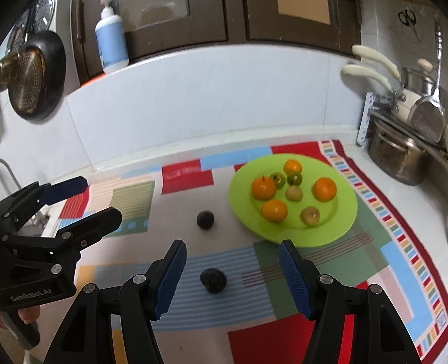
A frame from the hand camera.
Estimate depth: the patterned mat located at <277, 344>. 13.0 cm
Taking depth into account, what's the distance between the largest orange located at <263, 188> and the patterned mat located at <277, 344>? 21.8 cm
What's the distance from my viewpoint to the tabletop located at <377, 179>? 31.1 cm
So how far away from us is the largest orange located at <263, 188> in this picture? 27.9 cm
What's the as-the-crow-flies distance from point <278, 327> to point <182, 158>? 35.4 cm
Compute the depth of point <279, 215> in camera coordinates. 24.3 cm
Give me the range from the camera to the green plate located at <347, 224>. 21.7 cm
